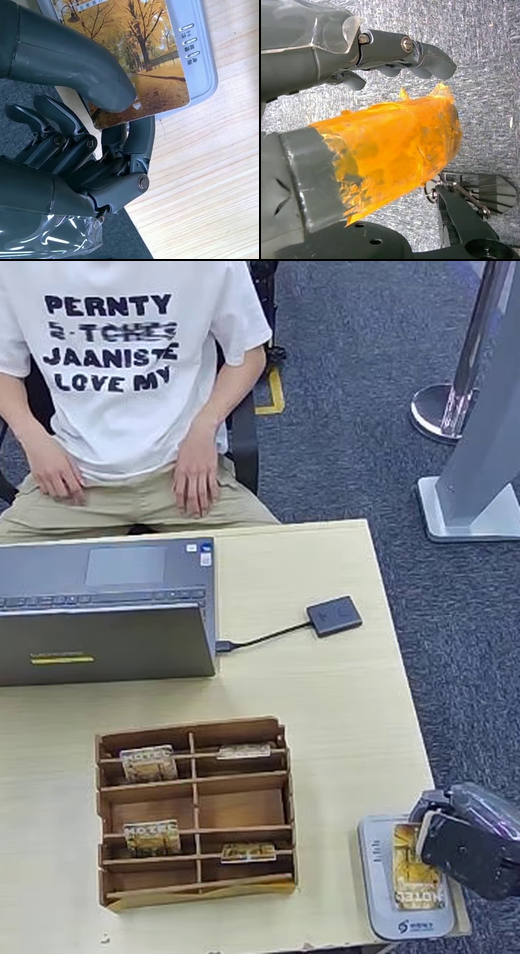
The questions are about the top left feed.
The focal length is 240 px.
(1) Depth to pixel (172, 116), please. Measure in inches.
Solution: Around 9.1 inches.
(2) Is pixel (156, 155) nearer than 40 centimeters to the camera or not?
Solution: Yes
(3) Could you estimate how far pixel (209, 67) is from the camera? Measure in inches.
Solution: Somewhere near 7.8 inches.
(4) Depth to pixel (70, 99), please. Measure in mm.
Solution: Pixel (70, 99) sits about 214 millimeters away.
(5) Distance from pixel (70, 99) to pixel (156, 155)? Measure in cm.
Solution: ~10.2 centimeters
